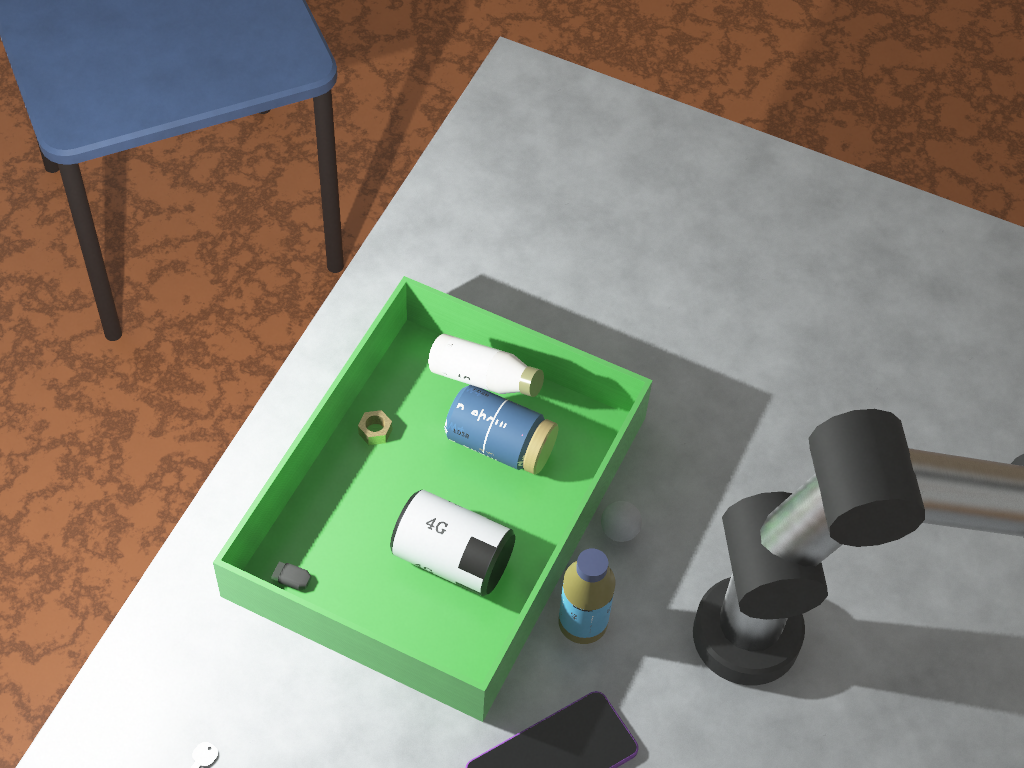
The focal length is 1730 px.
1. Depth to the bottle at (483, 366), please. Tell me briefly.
Close to 1.82 m.
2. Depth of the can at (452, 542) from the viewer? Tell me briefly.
Maybe 1.73 m.
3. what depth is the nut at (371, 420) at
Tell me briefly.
About 1.88 m.
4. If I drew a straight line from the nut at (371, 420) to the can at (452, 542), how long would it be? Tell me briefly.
roughly 0.21 m
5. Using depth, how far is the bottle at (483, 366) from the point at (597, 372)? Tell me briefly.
I'd say 0.13 m.
